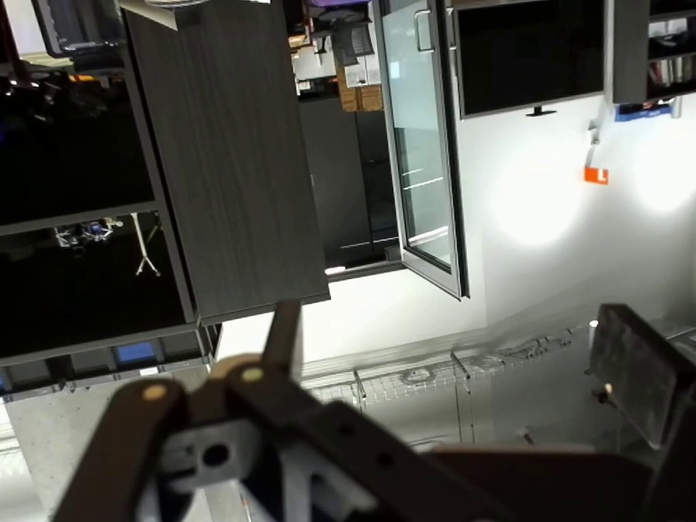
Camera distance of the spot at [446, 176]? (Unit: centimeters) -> It's about 344.4 centimeters away.
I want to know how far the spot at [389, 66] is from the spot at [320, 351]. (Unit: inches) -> Approximately 89.2 inches.
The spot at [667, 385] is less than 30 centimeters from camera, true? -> yes
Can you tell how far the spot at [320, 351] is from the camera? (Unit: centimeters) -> It's about 396.2 centimeters away.
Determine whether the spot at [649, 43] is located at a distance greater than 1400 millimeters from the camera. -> yes
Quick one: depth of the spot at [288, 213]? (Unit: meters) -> That's 1.452 meters.
